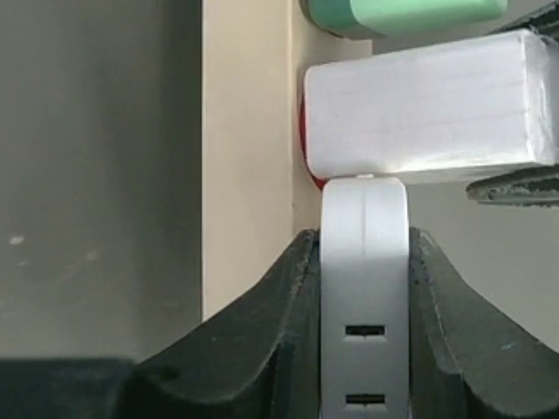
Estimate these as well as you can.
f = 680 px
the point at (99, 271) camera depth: 20.8 cm.
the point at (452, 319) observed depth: 9.3 cm.
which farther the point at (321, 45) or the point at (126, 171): The point at (126, 171).
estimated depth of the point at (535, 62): 13.6 cm.
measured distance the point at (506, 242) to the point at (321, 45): 16.1 cm.
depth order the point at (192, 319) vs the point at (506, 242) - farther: The point at (506, 242).
